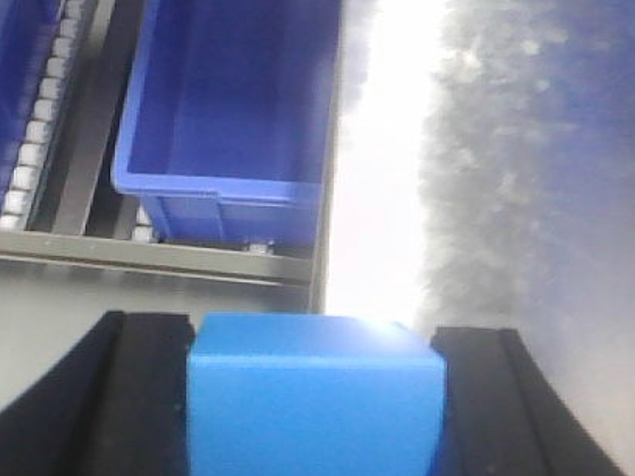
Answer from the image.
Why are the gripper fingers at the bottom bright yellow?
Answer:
They aren't yellow; they are dark, almost black.
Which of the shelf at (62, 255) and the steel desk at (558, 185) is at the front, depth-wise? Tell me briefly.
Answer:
Looks like the steel desk.
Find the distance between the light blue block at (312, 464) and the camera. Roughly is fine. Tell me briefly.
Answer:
10 cm, roughly.
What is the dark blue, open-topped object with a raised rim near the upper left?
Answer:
It is a blue plastic bin.
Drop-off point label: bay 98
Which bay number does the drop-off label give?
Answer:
The label gives bay 98.
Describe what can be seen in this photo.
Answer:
A bright blue block sits between two dark gripper fingers at the bottom of the view. Behind it, a shiny metal surface fills the right side, and a metal rack with a blue plastic bin and rows of pale rollers is at the upper left.
